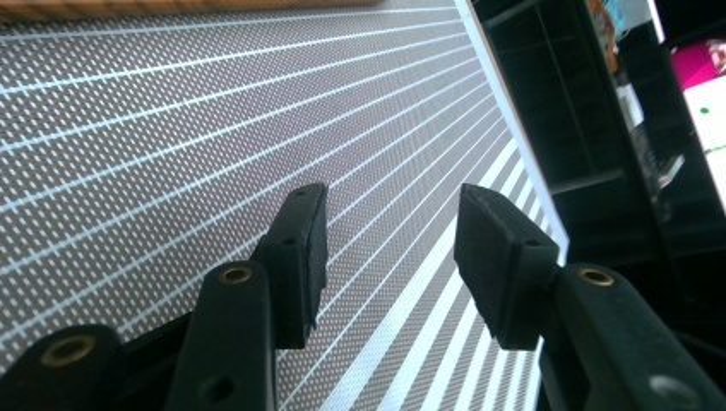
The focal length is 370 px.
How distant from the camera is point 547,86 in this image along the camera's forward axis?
1.559 metres

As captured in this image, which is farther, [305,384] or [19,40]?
[305,384]

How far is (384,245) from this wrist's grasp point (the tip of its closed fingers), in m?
0.073

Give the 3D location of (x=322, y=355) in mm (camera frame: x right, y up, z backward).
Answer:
(-15, -56, -140)

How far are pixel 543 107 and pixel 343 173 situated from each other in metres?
1.663

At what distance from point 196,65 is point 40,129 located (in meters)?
0.053

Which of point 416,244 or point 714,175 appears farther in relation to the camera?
point 714,175

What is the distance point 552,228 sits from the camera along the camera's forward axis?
0.400 metres

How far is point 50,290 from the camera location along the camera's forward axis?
0.087 metres

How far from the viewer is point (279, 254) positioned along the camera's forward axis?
0.073 meters

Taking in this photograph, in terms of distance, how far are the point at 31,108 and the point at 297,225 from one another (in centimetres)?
7.6

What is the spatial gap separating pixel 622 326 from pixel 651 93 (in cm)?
166.1

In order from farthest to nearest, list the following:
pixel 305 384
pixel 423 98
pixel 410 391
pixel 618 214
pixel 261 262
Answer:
1. pixel 618 214
2. pixel 423 98
3. pixel 410 391
4. pixel 305 384
5. pixel 261 262

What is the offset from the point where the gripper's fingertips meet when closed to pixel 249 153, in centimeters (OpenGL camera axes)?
(-5.1, 2.6, -2.6)

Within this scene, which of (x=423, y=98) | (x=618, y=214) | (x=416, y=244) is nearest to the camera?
(x=416, y=244)

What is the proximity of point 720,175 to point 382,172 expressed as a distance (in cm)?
160.0

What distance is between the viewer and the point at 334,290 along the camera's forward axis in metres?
0.152

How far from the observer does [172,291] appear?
106 millimetres

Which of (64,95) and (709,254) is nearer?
(64,95)

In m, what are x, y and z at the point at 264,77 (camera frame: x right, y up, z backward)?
(-0.040, 0.052, -0.153)

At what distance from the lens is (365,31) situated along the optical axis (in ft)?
0.724

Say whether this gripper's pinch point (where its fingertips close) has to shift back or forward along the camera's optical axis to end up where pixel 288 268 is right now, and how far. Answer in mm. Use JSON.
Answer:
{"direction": "back", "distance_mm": 39}

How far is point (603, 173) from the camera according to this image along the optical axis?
4.718 ft

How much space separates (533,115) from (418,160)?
158.6 cm

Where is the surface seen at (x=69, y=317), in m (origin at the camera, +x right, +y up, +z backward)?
(-0.070, -0.027, -0.088)

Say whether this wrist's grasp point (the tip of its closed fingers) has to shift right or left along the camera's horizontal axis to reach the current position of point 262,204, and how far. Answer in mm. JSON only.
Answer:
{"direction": "left", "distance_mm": 45}

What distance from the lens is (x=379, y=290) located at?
0.173 meters
